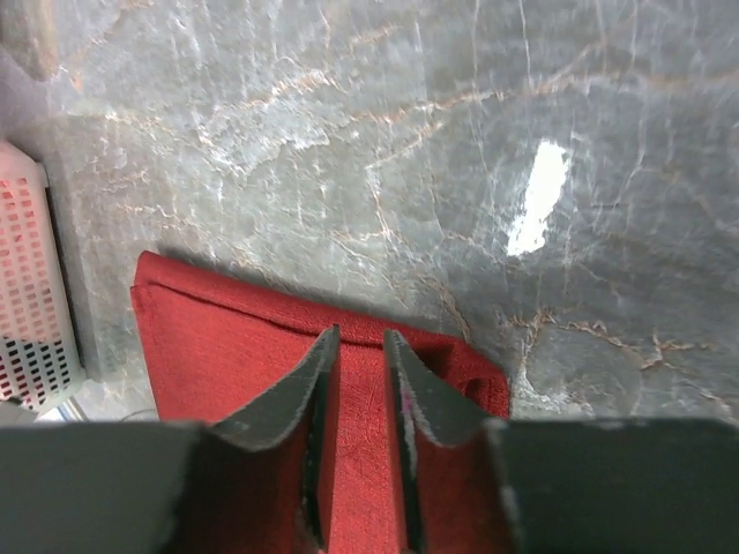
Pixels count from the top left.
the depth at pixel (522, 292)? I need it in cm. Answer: Approximately 13.6 centimeters.
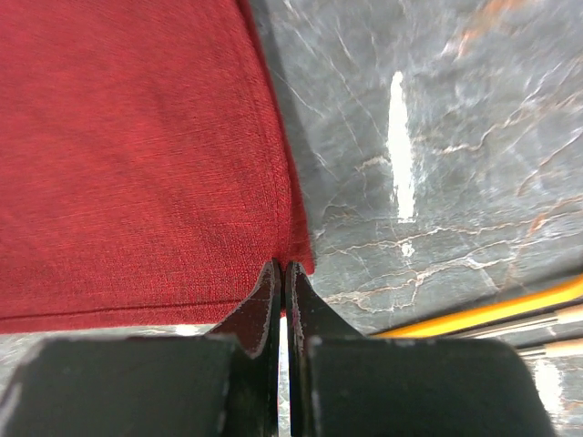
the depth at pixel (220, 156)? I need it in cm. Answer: Approximately 15.7 centimeters.
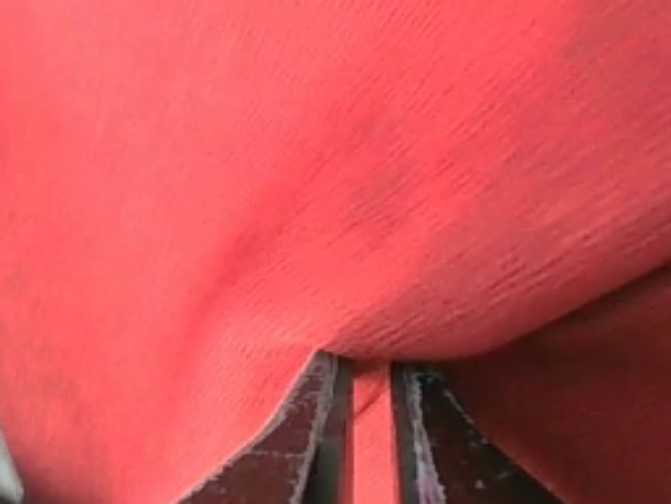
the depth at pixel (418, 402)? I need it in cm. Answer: Approximately 12.2 centimeters.
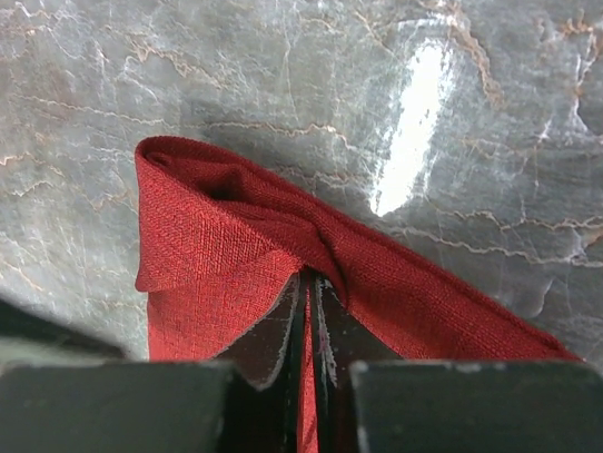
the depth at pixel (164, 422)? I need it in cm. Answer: Approximately 3.2 centimeters.
